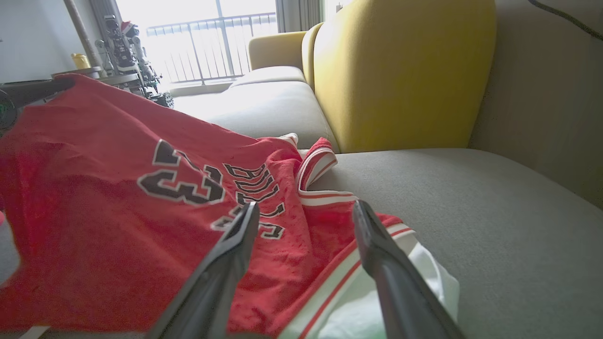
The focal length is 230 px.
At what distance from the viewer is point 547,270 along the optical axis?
0.622ft

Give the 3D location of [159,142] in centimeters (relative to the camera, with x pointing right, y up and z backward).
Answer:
(-16.8, 3.2, -27.5)

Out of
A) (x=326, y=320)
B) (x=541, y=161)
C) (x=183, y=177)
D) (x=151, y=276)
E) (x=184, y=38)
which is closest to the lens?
(x=326, y=320)

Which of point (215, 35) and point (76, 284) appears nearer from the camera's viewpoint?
point (76, 284)

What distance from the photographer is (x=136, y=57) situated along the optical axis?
239.2 centimetres

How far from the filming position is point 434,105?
497mm

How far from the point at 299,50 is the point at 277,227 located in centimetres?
248.2

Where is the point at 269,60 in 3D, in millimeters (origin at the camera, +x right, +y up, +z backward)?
(-332, 1162, -2481)

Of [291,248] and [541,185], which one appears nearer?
[291,248]

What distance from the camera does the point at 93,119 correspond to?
0.27 meters

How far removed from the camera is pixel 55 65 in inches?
91.21

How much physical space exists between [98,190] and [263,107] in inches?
26.95

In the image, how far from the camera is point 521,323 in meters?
0.16

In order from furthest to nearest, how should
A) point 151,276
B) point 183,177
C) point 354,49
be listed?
point 354,49 → point 183,177 → point 151,276

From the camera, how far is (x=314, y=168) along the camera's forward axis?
0.30 metres

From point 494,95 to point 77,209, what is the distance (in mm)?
687

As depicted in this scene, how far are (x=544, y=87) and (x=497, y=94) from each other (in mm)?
96

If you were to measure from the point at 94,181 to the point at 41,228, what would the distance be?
0.06m

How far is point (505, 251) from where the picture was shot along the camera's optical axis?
212 millimetres

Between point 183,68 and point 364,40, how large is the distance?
3.70 metres

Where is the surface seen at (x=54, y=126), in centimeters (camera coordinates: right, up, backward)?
(-27.6, 4.9, -25.0)

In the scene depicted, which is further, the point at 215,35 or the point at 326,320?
the point at 215,35

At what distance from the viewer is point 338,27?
2.139ft
